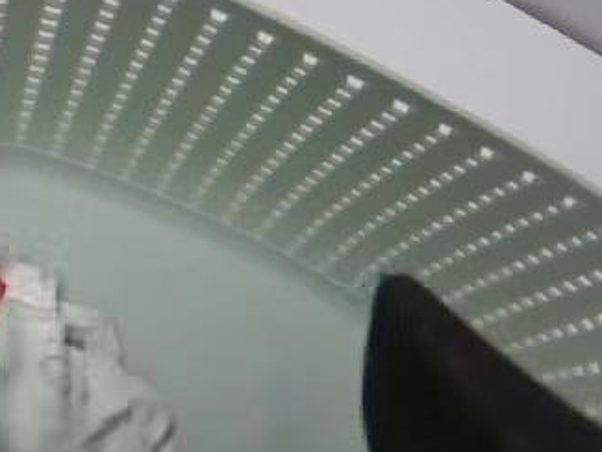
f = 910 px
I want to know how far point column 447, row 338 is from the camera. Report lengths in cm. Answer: Close to 10cm.
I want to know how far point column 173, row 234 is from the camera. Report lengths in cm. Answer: Close to 24cm.
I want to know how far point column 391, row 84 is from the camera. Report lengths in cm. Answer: Close to 18cm.
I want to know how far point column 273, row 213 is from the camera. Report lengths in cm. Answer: Close to 23cm.
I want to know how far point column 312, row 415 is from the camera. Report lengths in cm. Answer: Close to 24cm.
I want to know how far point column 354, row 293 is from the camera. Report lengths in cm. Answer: Close to 25cm.
